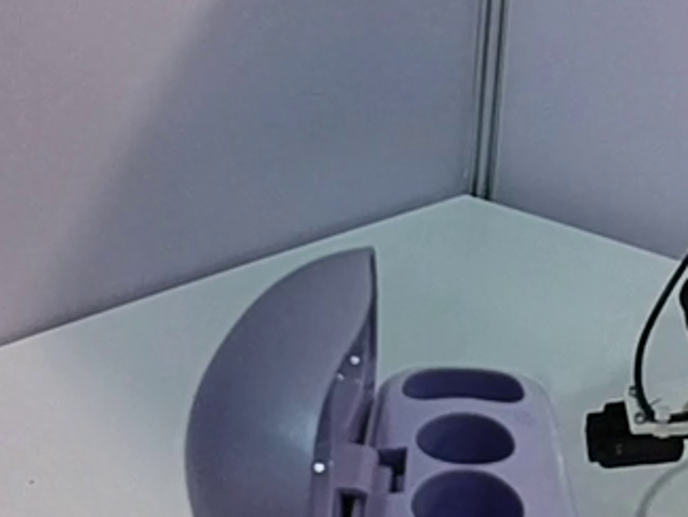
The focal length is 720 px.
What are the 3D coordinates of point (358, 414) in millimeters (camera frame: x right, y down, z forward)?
(2, 21, 97)

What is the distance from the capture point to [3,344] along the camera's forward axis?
2.100ft

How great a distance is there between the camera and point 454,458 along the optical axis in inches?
3.84

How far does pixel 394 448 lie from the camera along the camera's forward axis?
91 mm

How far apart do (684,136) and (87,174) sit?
0.717m

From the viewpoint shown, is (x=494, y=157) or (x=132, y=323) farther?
(x=494, y=157)

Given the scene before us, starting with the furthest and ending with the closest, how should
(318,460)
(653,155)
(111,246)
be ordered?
1. (653,155)
2. (111,246)
3. (318,460)

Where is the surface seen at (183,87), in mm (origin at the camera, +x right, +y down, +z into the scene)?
(-165, -170, 705)

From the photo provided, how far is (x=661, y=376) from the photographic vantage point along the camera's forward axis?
0.587 meters

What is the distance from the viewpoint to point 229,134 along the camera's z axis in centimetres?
76.3

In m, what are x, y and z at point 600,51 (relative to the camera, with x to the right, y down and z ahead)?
(0.344, -0.284, 0.908)

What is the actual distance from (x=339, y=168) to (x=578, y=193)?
35.7 centimetres

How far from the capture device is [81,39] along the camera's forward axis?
0.609m

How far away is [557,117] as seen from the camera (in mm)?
987

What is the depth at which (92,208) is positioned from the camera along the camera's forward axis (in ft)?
2.210

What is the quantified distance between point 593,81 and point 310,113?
0.400 metres

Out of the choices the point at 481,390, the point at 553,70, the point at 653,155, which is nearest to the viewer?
the point at 481,390

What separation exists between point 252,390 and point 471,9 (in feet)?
3.238

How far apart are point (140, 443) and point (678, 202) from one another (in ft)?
2.407

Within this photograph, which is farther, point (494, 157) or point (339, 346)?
point (494, 157)

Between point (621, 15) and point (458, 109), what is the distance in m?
0.275

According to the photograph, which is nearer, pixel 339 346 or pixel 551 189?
pixel 339 346

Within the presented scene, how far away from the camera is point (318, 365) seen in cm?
8.7
